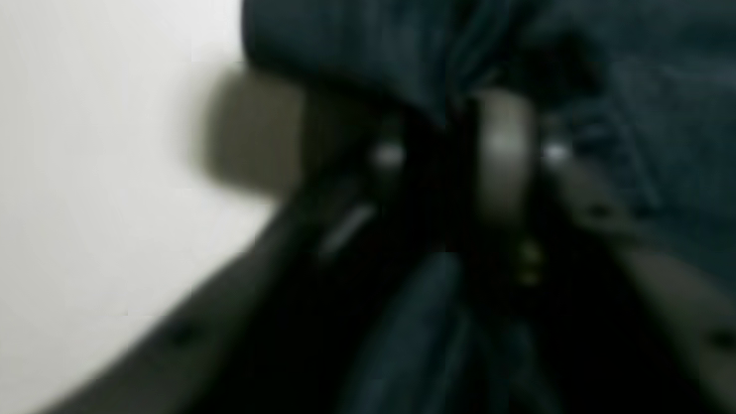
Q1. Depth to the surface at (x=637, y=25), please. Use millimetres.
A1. In camera coordinates, the surface at (x=637, y=25) has a depth of 112 millimetres.

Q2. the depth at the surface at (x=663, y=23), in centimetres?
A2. In camera coordinates, the surface at (x=663, y=23) has a depth of 11.2 centimetres.

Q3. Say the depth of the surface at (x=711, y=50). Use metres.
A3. Looking through the camera, the surface at (x=711, y=50) is about 0.114 metres away.

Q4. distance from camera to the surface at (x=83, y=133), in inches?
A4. Looking through the camera, the surface at (x=83, y=133) is about 3.8 inches away.

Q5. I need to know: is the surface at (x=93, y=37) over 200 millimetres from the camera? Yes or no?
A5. No

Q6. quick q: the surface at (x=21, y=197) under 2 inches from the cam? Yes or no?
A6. No

